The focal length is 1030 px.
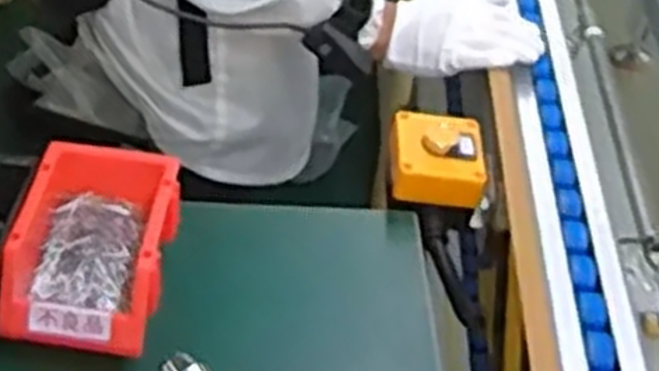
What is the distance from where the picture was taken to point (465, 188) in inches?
36.25

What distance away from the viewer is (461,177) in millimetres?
920

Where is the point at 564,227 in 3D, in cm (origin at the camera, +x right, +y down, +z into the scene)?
(20.1, 3.4, 93.4)

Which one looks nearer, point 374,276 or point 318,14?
point 374,276

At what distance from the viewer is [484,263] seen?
0.958 meters

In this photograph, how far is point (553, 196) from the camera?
0.957 m

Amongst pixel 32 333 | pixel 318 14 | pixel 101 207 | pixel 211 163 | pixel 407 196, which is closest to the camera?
pixel 32 333

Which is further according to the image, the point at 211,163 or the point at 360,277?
the point at 211,163

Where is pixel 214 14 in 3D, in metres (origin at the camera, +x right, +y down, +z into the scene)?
(-0.114, -0.170, 1.014)

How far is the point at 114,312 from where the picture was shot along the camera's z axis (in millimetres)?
753

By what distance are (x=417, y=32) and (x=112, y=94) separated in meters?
0.953

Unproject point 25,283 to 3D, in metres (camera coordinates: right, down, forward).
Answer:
(-0.223, 0.073, 0.751)

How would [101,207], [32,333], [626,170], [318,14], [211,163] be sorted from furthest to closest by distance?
1. [626,170]
2. [211,163]
3. [318,14]
4. [101,207]
5. [32,333]

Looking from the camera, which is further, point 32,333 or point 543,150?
point 543,150

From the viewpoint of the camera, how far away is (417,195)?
919 millimetres

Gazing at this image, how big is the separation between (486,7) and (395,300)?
38.7 centimetres

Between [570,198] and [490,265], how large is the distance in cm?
9.4

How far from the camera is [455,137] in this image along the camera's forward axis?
93.5 centimetres

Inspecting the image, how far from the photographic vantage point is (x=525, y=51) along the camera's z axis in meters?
1.076

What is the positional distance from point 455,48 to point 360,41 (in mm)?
95

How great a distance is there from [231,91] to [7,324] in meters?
0.471

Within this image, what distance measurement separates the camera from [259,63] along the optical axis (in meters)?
1.161

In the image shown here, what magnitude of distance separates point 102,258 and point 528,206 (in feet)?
1.277
